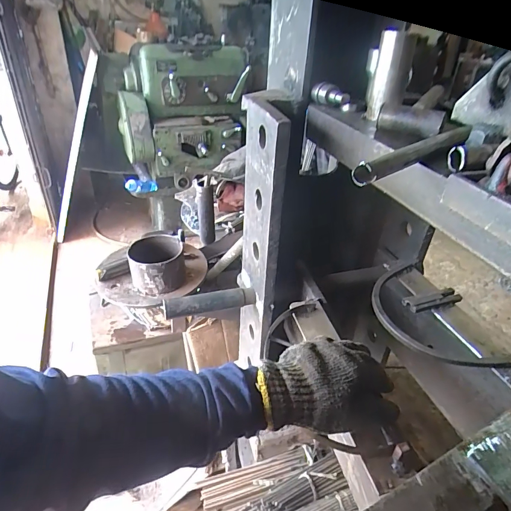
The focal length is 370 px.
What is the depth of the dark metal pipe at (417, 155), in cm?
33.4
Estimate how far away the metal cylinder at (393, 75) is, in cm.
45.1
